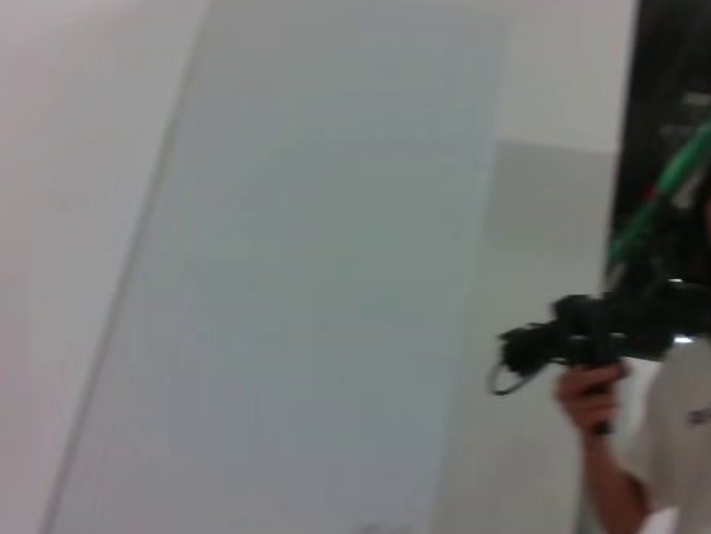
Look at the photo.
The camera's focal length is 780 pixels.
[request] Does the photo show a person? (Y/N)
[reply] Y
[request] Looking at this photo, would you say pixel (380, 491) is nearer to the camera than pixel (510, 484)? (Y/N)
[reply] Y
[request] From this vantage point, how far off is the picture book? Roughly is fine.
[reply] I can't tell, because I don't see any picture book.
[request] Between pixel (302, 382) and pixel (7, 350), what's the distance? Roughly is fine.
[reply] About 30 cm, straight-line.
